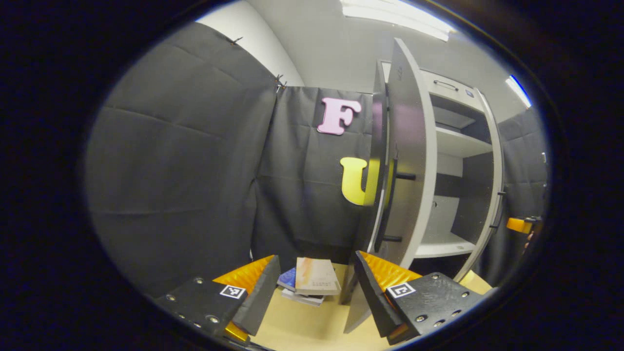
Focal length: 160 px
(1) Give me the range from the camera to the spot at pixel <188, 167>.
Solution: approximately 51.3cm
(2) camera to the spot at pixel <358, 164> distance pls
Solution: approximately 88.6cm
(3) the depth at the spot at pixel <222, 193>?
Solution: approximately 72.2cm
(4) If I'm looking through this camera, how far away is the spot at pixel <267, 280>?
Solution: approximately 9.4cm
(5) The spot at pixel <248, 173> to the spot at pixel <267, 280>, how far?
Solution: approximately 89.5cm
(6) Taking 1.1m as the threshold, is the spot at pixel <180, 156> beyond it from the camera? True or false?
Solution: false
